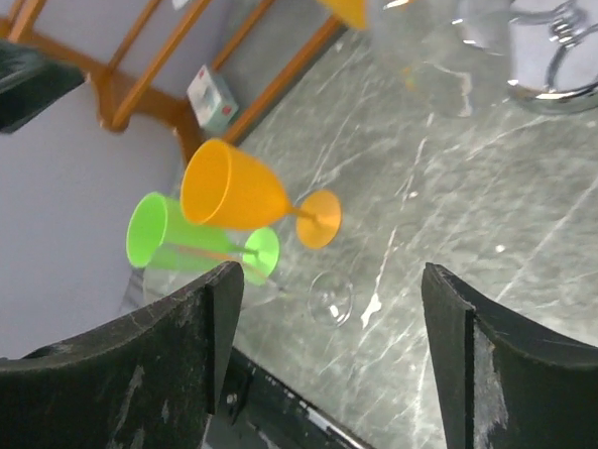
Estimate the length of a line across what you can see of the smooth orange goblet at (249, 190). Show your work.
Physical span: about 18.2 cm
Opposite edges: (184, 176), (341, 210)
Span in pixels = sqrt((341 - 184)^2 + (210 - 176)^2) = 161 px
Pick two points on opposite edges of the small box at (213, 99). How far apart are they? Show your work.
Physical span: about 6.5 cm
Opposite edges: (194, 110), (229, 91)
Span in pixels = sqrt((229 - 194)^2 + (110 - 91)^2) = 40 px
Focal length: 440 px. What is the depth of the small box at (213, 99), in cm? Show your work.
Depth = focal length * physical span / span in pixels = 440 * 6.5 / 40 = 71.5 cm
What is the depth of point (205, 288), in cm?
11.5
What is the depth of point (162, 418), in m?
0.09
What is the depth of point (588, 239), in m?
0.35
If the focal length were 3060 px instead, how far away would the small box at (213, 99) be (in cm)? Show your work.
Depth = focal length * physical span / span in pixels = 3060 * 6.5 / 40 = 497.2 cm
